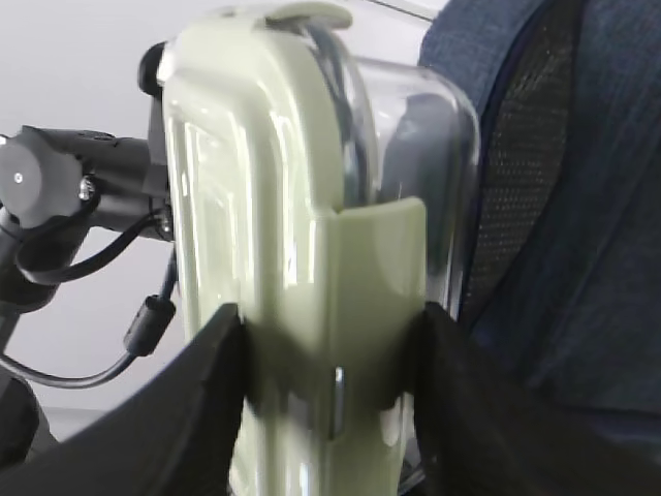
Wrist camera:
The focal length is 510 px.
Prompt: Camera distance of point (346, 116)? Reply in plain English.
Response: It's 9.0 centimetres away.

Prompt: What's the distance to the lunch box at pixel (310, 258) from the camera position? Reply in plain English.
Response: Somewhere near 9.1 centimetres.

Prompt: camera to point (128, 428) distance pls
Reply in plain English.
Response: Roughly 7.1 centimetres.

Prompt: What's the distance to point (384, 228) from the camera position? Reply in plain English.
Response: Its depth is about 9.2 centimetres.

